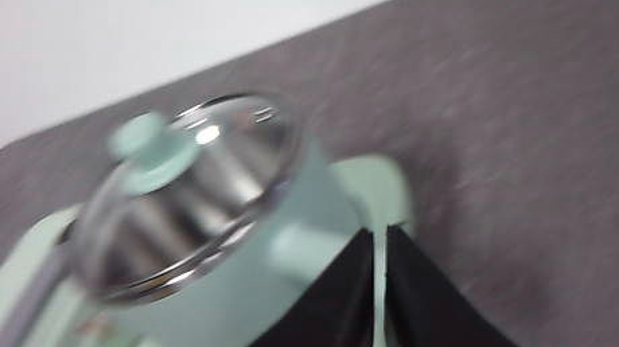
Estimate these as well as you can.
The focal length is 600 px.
With 90 mm more along my pointing direction, would I still be short of the lid? Answer yes or no.

yes

How much lateral travel brings the tool tip in line with the lid in mm? Number only. Use signs: + is right.

-100

